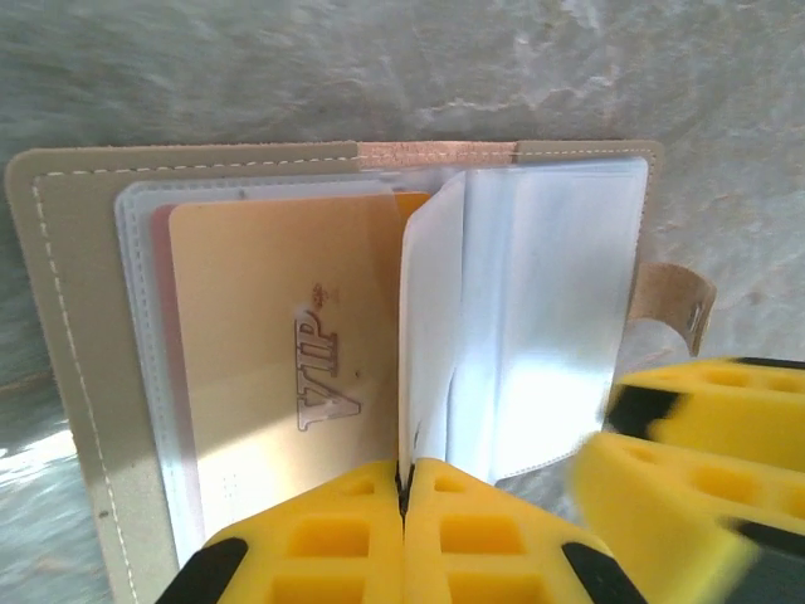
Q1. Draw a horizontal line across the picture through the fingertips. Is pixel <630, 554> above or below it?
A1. below

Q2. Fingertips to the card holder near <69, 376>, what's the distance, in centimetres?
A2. approximately 6 cm

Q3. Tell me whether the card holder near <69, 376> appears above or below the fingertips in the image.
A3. above

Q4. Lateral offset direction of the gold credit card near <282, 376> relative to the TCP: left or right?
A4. left

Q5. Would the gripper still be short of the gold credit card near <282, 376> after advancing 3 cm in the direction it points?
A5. no

